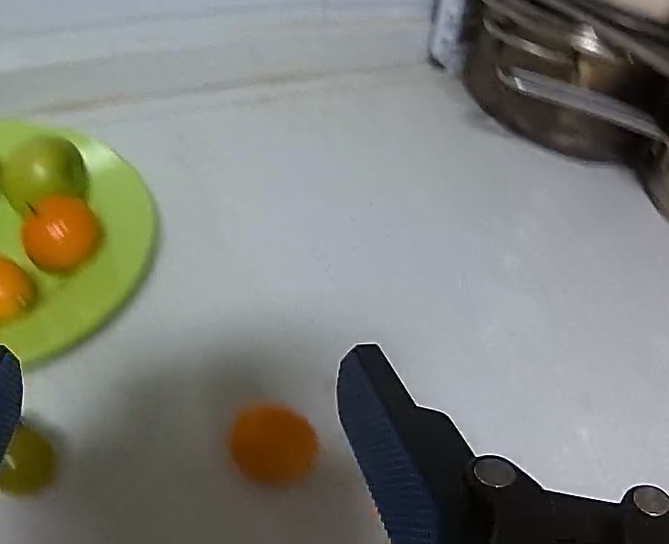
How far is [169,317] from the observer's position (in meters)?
0.287

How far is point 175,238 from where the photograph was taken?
331 mm

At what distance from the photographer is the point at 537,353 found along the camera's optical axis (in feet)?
1.044

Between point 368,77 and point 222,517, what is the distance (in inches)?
17.01

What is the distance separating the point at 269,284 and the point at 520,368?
0.479ft

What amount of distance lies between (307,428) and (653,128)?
0.376 m

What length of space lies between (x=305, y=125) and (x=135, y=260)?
213 mm

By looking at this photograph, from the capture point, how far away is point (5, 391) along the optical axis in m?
0.094

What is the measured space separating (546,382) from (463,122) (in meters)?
0.274

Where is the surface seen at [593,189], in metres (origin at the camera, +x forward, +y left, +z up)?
(0.465, -0.223, 0.061)

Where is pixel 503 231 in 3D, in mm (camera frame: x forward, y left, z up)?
(396, -117, 24)

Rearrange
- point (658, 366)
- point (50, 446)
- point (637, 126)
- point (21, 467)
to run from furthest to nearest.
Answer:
point (637, 126) → point (658, 366) → point (50, 446) → point (21, 467)

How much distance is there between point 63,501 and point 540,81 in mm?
418

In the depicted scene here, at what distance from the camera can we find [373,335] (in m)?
0.307

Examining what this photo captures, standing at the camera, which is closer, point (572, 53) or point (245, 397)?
point (245, 397)

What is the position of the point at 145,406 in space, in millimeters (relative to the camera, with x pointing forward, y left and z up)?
(248, 81, -61)

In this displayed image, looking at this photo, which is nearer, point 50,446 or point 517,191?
point 50,446

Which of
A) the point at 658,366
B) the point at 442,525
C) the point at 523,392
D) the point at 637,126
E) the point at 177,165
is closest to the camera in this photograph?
the point at 442,525

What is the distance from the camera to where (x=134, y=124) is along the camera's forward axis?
0.411 metres

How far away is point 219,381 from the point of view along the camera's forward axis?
267 millimetres

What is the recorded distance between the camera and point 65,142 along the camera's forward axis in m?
0.297

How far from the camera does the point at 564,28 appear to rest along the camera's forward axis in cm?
42.3

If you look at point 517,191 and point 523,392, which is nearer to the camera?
point 523,392
